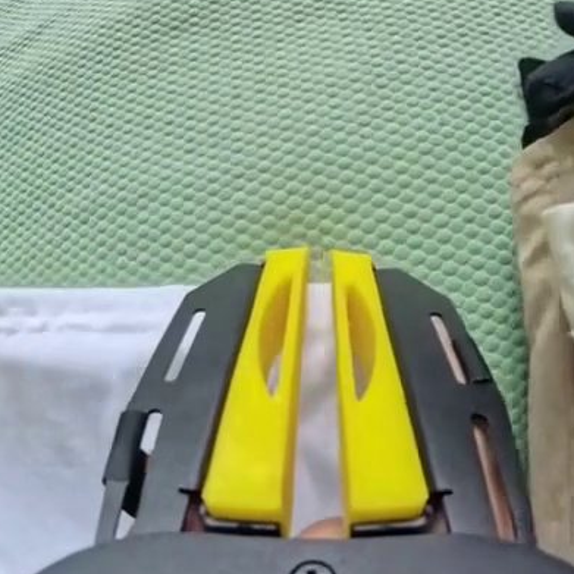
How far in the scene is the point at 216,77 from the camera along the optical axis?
215mm

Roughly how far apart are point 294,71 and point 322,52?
2.0cm

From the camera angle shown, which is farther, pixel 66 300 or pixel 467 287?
pixel 66 300

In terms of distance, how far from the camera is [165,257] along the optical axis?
0.20 metres

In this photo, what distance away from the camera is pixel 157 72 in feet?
0.73

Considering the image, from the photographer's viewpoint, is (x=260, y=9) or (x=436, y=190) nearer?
(x=436, y=190)

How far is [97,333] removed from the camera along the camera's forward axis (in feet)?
0.62

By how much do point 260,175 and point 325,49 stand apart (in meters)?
0.09

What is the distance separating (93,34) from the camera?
0.24 meters

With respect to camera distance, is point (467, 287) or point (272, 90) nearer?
point (467, 287)

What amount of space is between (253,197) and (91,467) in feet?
0.52

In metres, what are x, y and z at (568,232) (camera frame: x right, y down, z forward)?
(0.078, -0.015, 0.096)

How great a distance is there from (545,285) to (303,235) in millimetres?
106

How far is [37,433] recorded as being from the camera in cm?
19.2

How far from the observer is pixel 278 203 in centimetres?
19.4

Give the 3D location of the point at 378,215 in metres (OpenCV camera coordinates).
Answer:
(0.041, -0.033, 0.183)

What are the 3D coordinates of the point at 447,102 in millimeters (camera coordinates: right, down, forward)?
(80, -95, 186)

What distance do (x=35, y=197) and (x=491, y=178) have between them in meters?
0.25

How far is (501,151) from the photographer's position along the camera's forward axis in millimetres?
176

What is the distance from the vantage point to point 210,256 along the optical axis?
0.639ft

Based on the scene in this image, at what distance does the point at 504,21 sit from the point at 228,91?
0.17m
